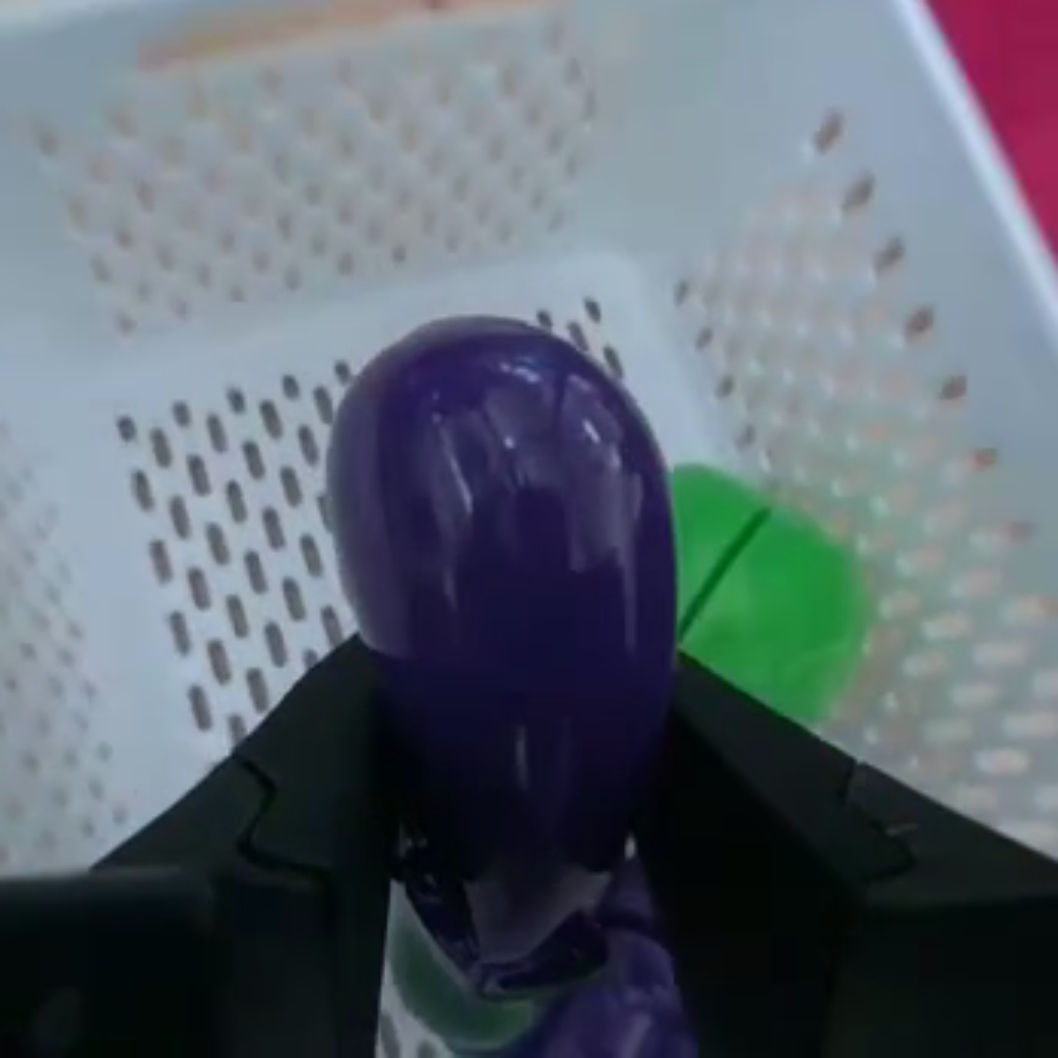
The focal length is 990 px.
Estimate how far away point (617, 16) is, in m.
0.149
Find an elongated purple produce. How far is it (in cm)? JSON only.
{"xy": [495, 452], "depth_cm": 7.0}
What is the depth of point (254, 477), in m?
0.192
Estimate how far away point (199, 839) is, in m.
0.064
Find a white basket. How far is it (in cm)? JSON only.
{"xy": [135, 193], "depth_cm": 15.0}
